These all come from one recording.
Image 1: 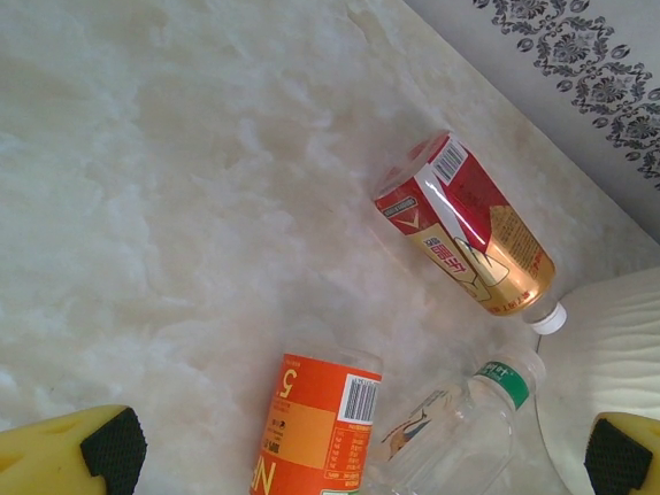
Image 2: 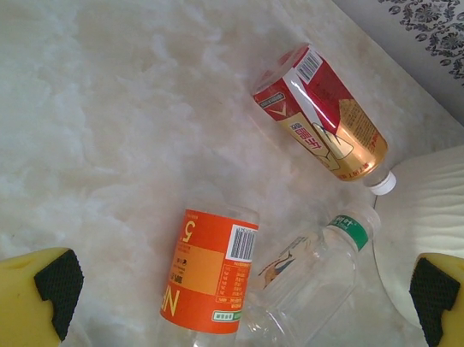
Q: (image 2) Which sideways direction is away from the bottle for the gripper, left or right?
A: left
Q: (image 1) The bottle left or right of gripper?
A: right
